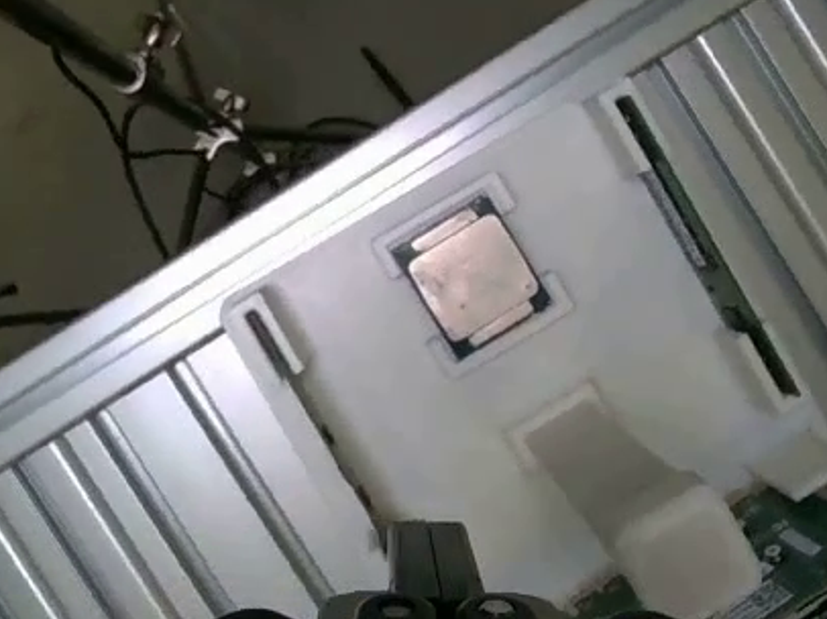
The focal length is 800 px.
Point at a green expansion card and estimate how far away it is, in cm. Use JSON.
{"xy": [811, 546], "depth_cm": 27.7}
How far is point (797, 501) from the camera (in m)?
0.301
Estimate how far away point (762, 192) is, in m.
0.340
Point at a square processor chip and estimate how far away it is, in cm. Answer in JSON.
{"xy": [477, 286], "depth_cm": 31.9}
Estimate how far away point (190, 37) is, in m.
1.191
